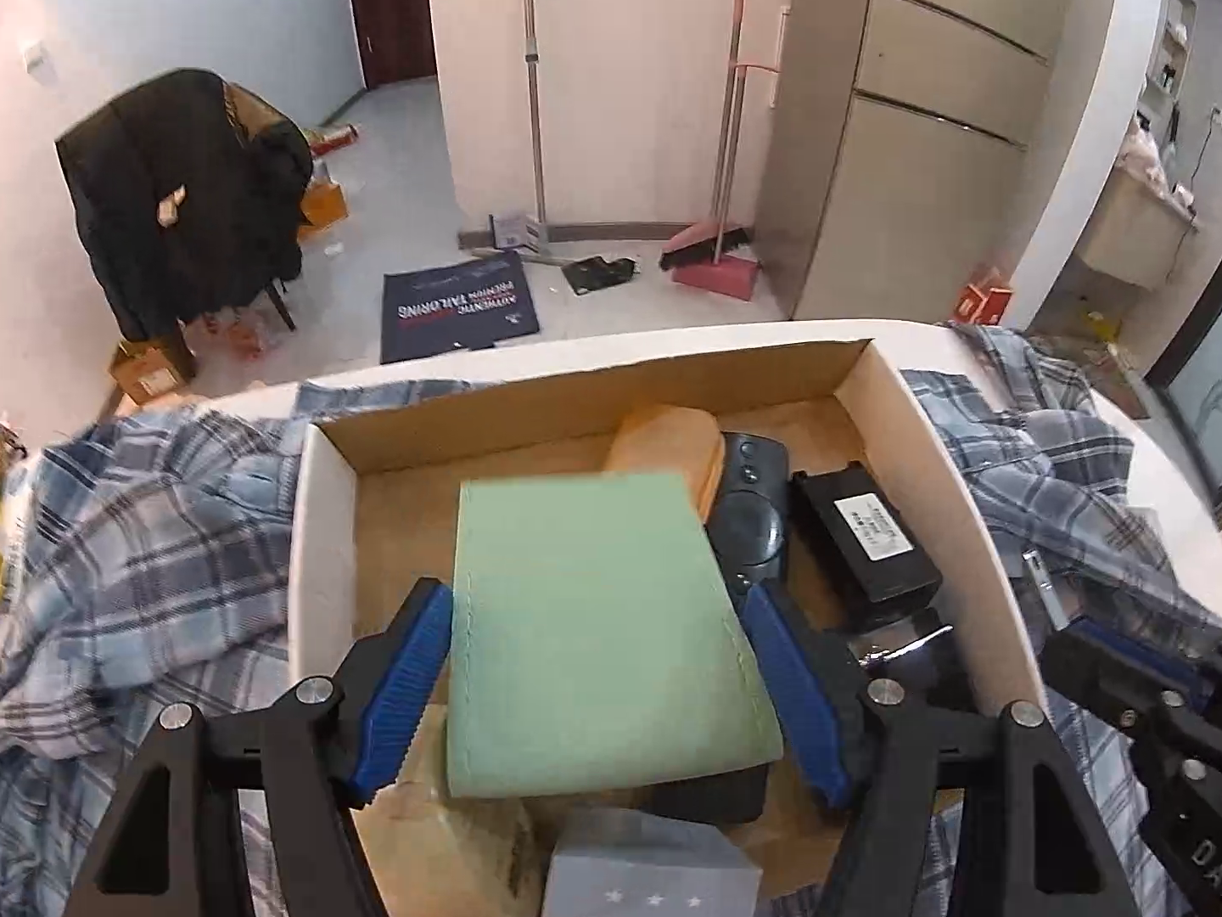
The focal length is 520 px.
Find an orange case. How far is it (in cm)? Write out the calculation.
Pixel: (668, 437)
Opposite edges: (620, 425), (721, 476)
Apparent span = sqrt((721 - 620)^2 + (476 - 425)^2) = 113 px
Physical span: about 4.3 cm
Depth = focal length * physical span / apparent span = 520 * 4.3 / 113 = 19.8 cm
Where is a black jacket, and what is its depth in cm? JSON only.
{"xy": [187, 190], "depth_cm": 77.7}
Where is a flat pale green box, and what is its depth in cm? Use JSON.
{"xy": [585, 541], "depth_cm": 14.5}
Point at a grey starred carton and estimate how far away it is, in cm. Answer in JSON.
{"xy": [644, 886], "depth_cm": 8.3}
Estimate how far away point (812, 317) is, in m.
1.30
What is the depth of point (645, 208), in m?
1.48
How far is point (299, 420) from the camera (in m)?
0.23
